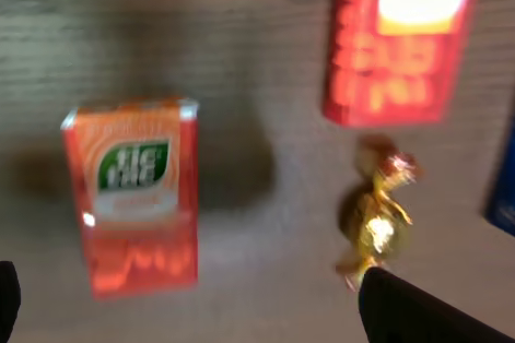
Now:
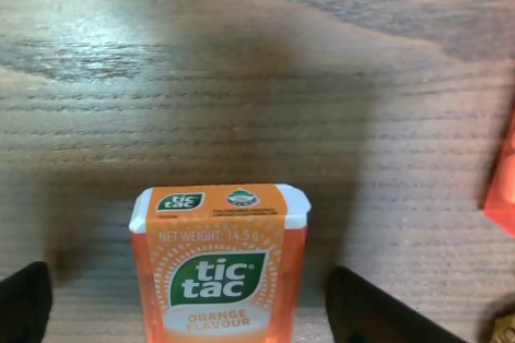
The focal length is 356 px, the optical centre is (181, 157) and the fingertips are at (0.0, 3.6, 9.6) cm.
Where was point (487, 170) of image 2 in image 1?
[323, 85]
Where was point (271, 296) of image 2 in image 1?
[177, 178]
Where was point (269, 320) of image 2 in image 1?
[177, 200]
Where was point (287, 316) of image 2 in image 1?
[191, 193]
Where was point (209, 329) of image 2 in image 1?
[131, 210]
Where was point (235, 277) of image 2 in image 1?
[147, 163]
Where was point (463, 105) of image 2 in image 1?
[300, 36]
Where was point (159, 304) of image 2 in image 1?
[89, 191]
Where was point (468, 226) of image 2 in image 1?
[319, 131]
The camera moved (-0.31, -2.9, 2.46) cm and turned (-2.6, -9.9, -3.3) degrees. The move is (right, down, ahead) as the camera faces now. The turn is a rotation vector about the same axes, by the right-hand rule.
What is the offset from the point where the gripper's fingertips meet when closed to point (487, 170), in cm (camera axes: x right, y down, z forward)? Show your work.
In image 1: (323, 85)
Lens distortion: small
Corrected for the turn = (323, 85) rotated by (2.6, 9.9, 3.3) degrees = (407, 72)
Disparity in y = 72 - 170 = -98 px
Pixels from centre = 72 - 157 = -85 px
Depth = (focal length * move down - pixels from centre * move ahead) / disparity = (356 * (-2.9) - (-85) * 2.46) / (-98) = (-1032.4 - (-209.1)) / (-98) = -823.3 / (-98) = 8.4 cm
Right of the camera = (x - centre x) * depth / focal length = (487 - 181) * 8.4 / 356 = 7.2 cm
Down from the camera = (y - centre y) * depth / focal length = (170 - 157) * 8.4 / 356 = 0.3 cm
From the fingertips = (right, down, depth) - fingertips = (7.2, 0.3, 8.4) - (0.0, 3.6, 9.6) = (7.2, -3.3, -1.2) cm
Between the fingers? no
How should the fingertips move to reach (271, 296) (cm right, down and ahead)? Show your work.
In image 1: (177, 178)
Lens distortion: small
Corrected for the turn = (177, 178) rotated by (2.6, 9.9, 3.3) degrees = (238, 163)
Disparity in y = 163 - 296 = -133 px
Pixels from centre = 163 - 157 = 6 px
Depth = (focal length * move down - pixels from centre * move ahead) / disparity = (356 * (-2.9) - 6 * 2.46) / (-133) = (-1032.4 - 14.76) / (-133) = -1047.16 / (-133) = 7.9 cm
Right of the camera = (x - centre x) * depth / focal length = (271 - 181) * 7.9 / 356 = 2.0 cm
Down from the camera = (y - centre y) * depth / focal length = (296 - 157) * 7.9 / 356 = 3.1 cm
From the fingertips = (right, down, depth) - fingertips = (2.0, 3.1, 7.9) - (0.0, 3.6, 9.6) = (2.0, -0.5, -1.7) cm
Between the fingers? maybe
